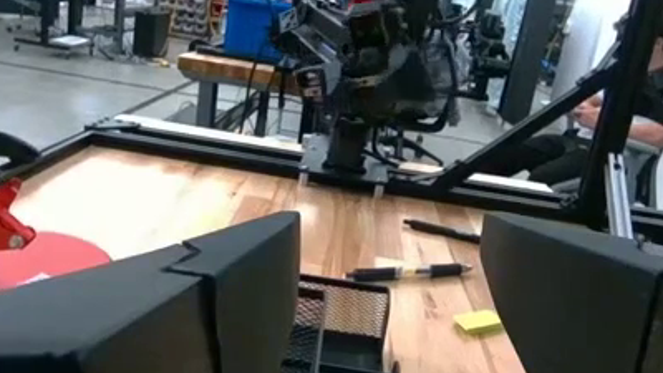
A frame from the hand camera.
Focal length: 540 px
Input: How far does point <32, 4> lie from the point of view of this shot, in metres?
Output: 5.304
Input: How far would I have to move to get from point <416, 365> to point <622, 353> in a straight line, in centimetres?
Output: 37.7
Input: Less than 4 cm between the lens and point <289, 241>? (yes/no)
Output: No.
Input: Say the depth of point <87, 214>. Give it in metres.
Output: 0.583
